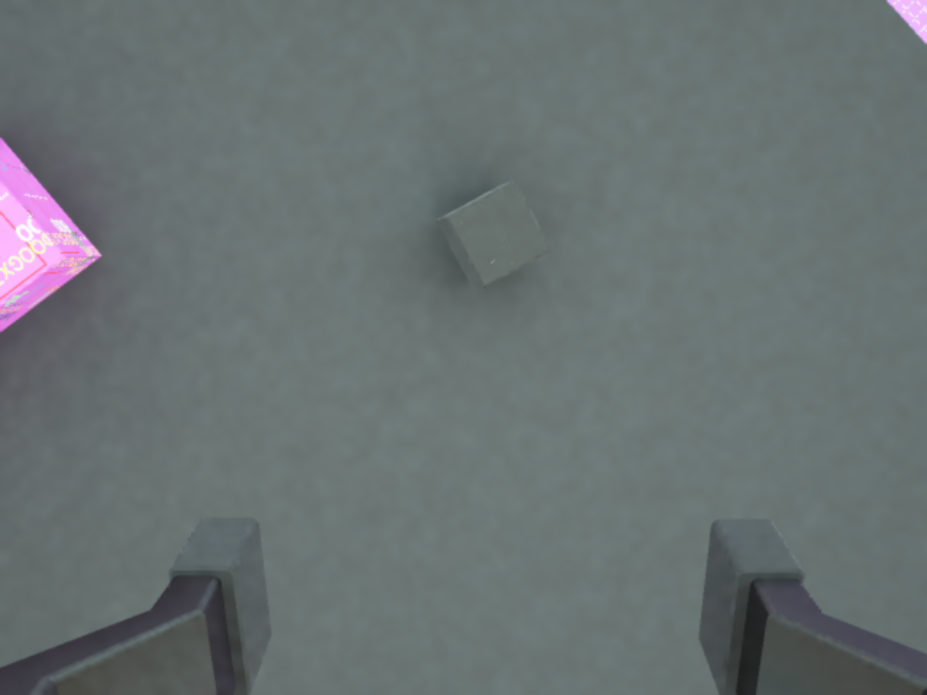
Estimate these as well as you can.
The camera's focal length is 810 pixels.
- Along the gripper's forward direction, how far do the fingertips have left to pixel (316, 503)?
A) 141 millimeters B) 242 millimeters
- B)
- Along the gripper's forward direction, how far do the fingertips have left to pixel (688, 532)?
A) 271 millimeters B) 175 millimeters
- A)
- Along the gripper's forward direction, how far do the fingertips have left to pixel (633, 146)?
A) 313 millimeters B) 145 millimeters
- A)
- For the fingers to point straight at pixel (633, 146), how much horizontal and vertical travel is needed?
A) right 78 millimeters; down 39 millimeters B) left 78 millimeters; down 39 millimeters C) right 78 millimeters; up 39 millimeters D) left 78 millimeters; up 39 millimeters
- C)
